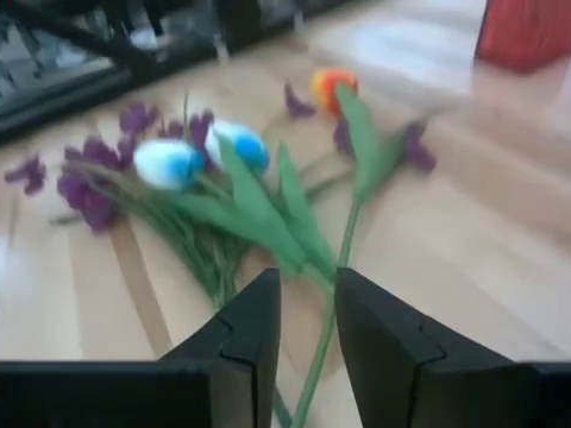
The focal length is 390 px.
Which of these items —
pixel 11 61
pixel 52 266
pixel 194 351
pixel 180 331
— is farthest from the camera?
pixel 11 61

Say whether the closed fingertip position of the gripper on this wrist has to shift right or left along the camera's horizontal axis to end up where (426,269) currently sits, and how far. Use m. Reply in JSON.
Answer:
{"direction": "right", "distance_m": 0.062}

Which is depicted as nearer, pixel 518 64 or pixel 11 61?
pixel 518 64

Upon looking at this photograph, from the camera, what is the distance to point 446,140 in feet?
0.854

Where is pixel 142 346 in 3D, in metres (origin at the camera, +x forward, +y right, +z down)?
(0.188, -0.071, 0.066)

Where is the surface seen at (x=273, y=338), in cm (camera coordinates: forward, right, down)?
(7.9, -0.3, 2.5)

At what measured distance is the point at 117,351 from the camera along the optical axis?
18.8 cm

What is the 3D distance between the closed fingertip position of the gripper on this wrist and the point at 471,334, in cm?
9.3

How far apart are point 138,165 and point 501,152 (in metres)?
0.228

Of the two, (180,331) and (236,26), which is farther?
(236,26)

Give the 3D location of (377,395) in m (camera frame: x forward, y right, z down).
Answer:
(0.075, 0.018, 0.035)

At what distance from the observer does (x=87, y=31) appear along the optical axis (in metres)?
0.388

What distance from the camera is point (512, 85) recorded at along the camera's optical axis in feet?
0.964

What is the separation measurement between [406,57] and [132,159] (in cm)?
26.4

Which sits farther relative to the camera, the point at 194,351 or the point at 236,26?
the point at 236,26

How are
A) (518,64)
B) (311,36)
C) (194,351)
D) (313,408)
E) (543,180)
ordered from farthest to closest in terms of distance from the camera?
(311,36)
(518,64)
(543,180)
(313,408)
(194,351)

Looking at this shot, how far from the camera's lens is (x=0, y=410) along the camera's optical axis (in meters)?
0.035

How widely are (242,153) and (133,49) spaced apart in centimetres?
27.5

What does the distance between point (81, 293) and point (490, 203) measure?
238 mm

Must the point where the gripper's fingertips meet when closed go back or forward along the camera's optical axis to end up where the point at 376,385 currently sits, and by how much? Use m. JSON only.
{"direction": "back", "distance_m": 0.034}

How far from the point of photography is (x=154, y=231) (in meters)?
0.251

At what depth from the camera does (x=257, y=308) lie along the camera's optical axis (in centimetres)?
7.8

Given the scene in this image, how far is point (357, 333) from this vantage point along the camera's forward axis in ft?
0.283

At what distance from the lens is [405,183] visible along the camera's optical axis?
23.8cm

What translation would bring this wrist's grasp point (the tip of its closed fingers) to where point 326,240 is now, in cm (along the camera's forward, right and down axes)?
(10.6, 1.6, -0.4)

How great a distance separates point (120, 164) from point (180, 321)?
13.7cm

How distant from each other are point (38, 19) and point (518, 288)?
450mm
